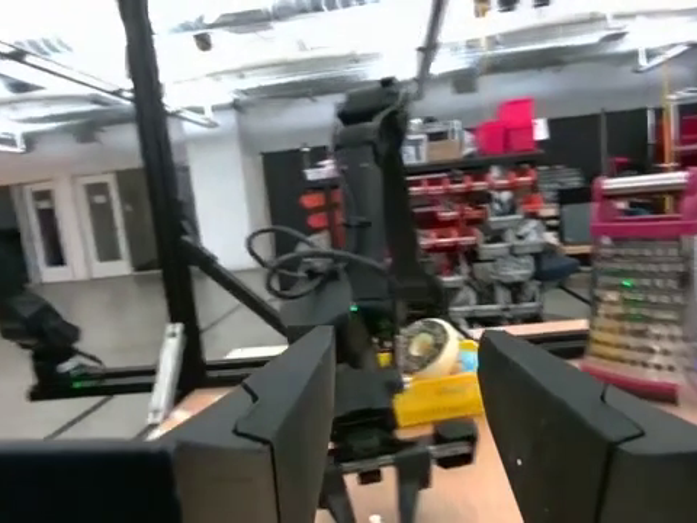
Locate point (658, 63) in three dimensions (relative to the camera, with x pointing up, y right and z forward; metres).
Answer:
(1.848, 2.891, 4.279)

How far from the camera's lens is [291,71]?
4810mm

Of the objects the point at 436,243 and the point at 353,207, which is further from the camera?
the point at 436,243

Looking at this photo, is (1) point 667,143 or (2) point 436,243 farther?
(1) point 667,143

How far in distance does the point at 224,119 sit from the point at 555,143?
329.0 cm

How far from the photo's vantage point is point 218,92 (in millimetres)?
4892

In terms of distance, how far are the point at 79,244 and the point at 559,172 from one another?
476.1cm

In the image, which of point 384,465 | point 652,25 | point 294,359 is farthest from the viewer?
point 652,25

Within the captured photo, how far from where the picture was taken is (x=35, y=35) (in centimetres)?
375.5

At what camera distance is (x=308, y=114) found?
4890 millimetres

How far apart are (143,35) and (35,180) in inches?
202.23

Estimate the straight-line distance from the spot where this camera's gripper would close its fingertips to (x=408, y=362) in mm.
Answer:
449

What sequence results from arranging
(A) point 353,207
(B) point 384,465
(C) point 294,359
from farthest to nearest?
1. (A) point 353,207
2. (B) point 384,465
3. (C) point 294,359

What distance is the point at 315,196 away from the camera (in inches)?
107.80

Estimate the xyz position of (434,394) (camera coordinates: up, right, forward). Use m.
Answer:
(-0.150, 0.098, 0.528)

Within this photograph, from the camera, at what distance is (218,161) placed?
5088 millimetres

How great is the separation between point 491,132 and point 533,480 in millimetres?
2285

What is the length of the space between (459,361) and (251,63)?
458.4 cm

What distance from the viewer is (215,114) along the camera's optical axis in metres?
5.009

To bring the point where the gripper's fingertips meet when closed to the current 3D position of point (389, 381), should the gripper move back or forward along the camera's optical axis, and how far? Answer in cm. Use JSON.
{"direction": "forward", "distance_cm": 24.9}

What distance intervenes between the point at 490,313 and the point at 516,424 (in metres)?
2.246

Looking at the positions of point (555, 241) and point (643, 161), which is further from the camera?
point (643, 161)

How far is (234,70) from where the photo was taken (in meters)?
4.776

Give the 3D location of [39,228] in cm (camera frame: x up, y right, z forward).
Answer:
(33.9, -321.0, 492.7)

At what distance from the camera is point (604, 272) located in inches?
22.00

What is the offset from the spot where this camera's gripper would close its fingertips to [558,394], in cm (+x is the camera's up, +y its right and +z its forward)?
(-0.1, 1.9, -3.8)

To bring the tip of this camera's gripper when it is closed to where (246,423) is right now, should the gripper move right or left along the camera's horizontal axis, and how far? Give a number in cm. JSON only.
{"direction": "left", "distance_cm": 2.7}
